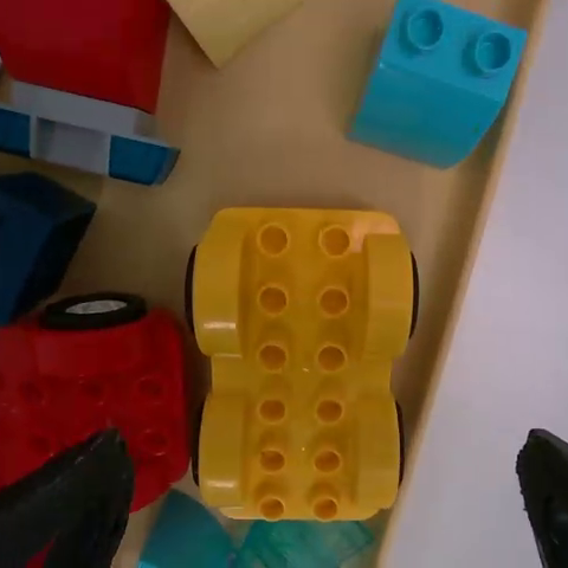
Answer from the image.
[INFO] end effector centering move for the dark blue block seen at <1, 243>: 7.6 cm to the left, 3.4 cm up
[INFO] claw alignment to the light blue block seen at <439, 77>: 2.8 cm to the right, 7.0 cm up
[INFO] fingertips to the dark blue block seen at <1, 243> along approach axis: 3.3 cm
